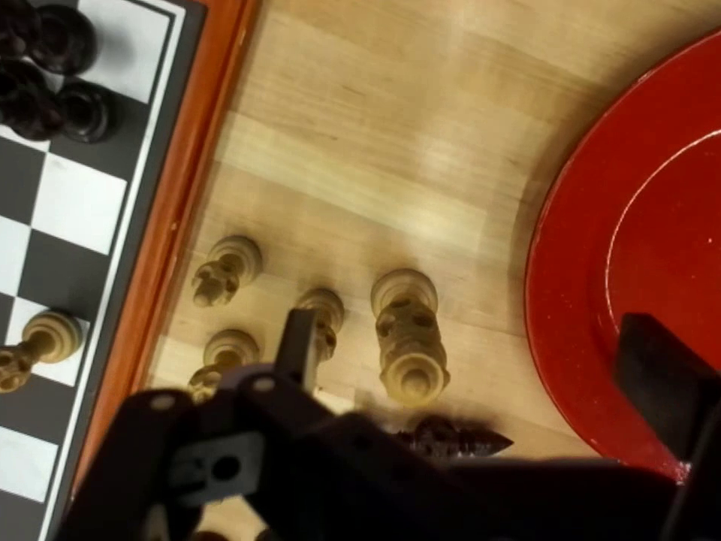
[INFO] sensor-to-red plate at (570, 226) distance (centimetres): 27.2
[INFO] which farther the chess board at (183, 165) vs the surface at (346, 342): surface at (346, 342)
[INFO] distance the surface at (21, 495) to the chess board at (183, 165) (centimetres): 21.5
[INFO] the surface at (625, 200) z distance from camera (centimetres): 27.6
